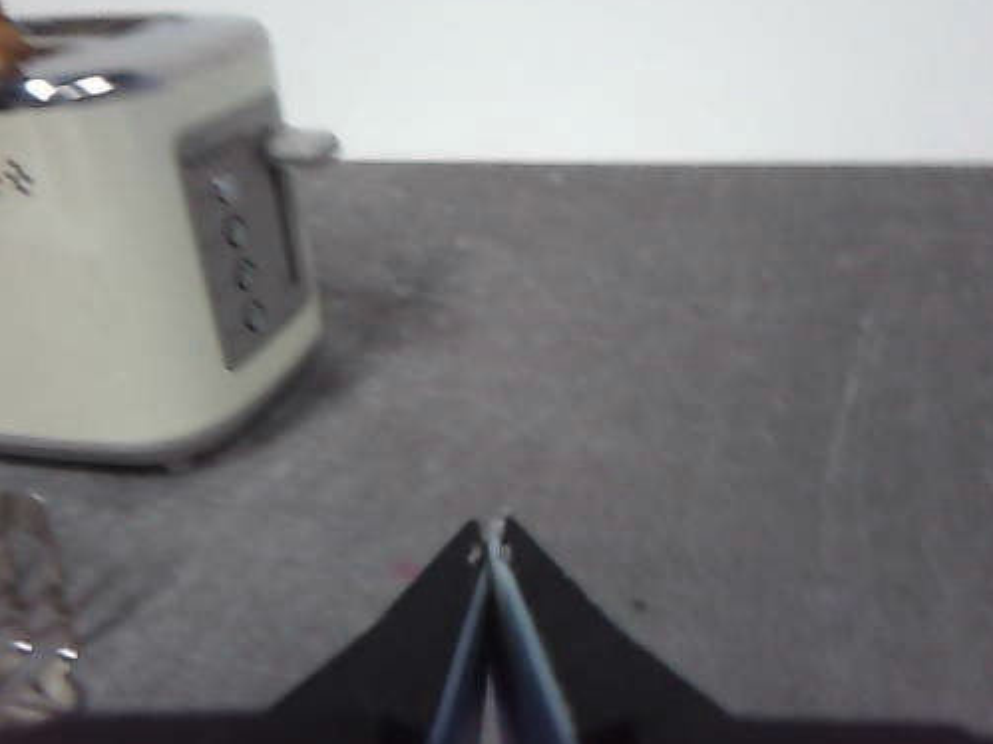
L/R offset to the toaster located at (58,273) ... Left: 171 mm
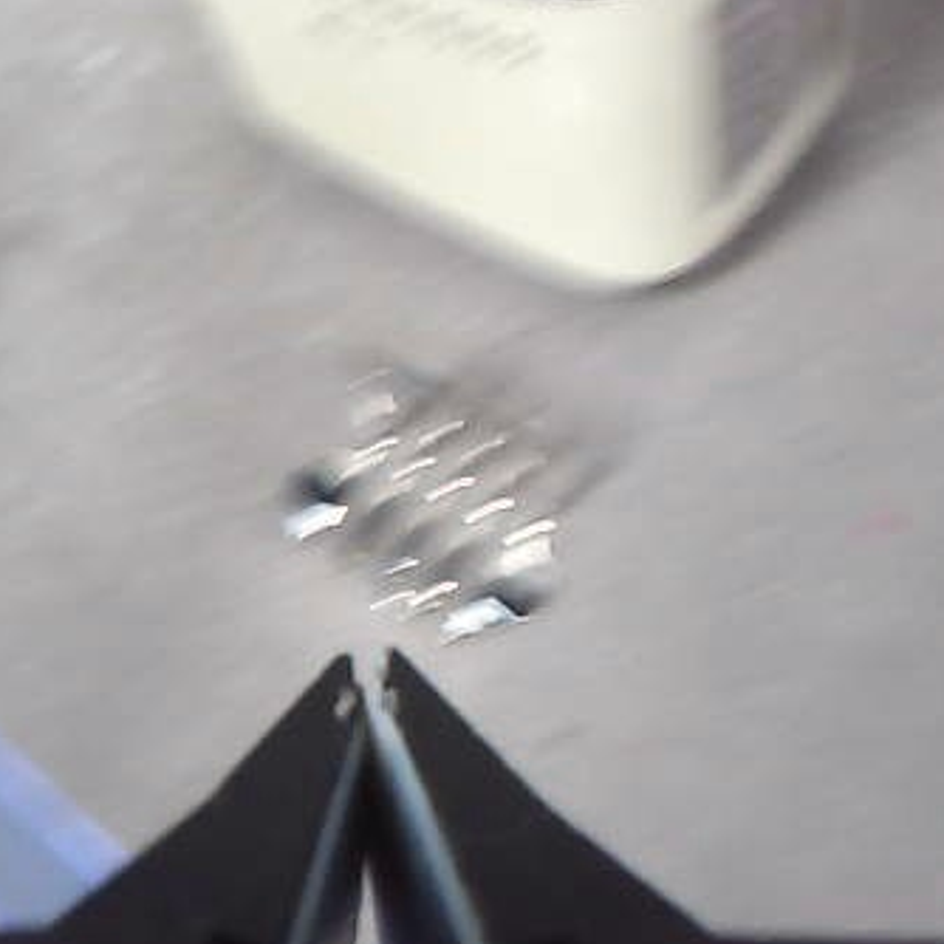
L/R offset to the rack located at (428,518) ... Right: 22 mm
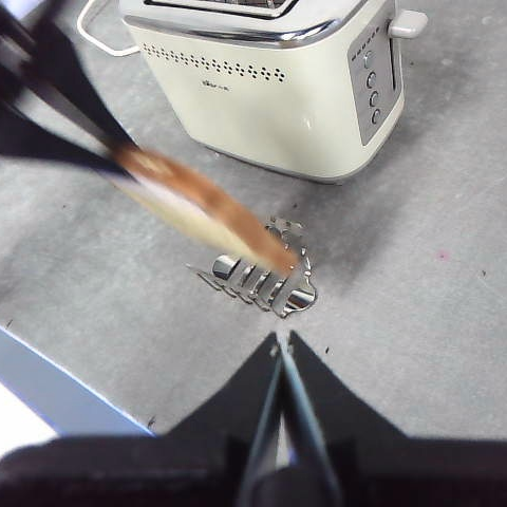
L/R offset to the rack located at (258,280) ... Left: 24 mm
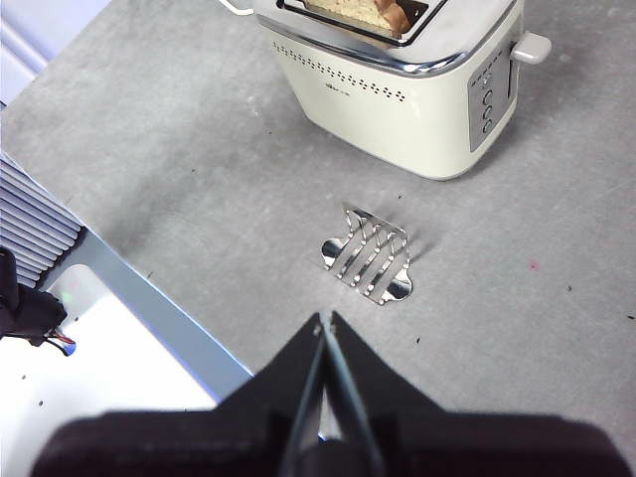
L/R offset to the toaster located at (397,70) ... Right: 58 mm
